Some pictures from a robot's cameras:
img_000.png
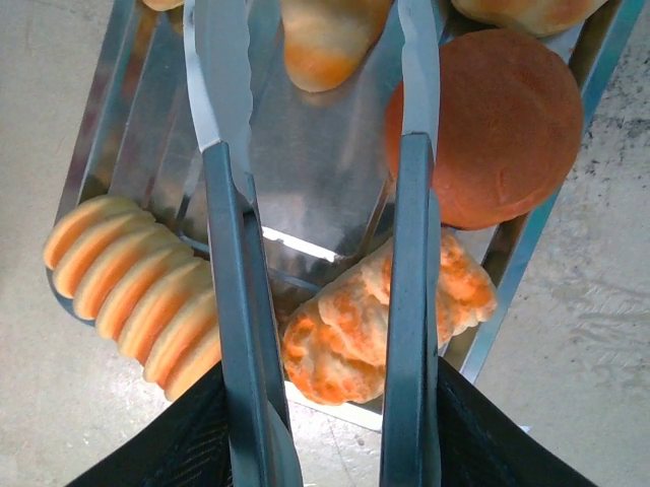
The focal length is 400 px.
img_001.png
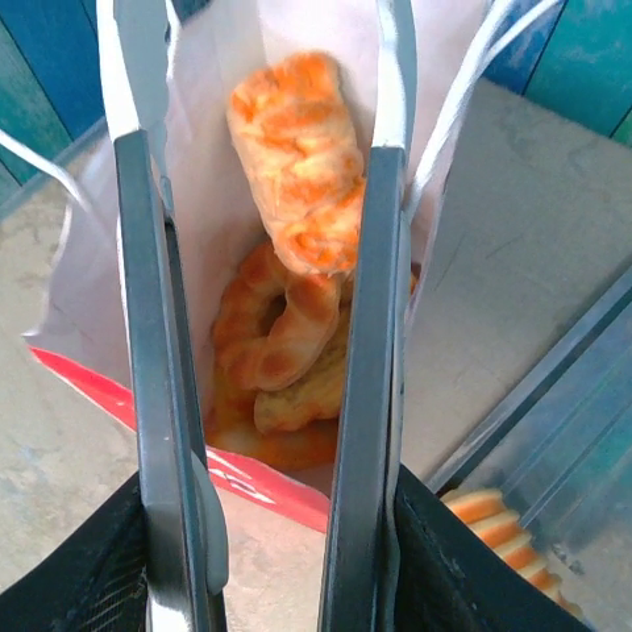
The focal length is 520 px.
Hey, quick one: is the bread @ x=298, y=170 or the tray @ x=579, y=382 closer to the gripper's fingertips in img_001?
bread
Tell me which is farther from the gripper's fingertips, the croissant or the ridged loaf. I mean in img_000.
croissant
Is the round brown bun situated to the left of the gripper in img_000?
No
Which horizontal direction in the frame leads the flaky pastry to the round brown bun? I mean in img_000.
right
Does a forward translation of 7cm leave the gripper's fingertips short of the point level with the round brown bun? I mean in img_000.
Yes
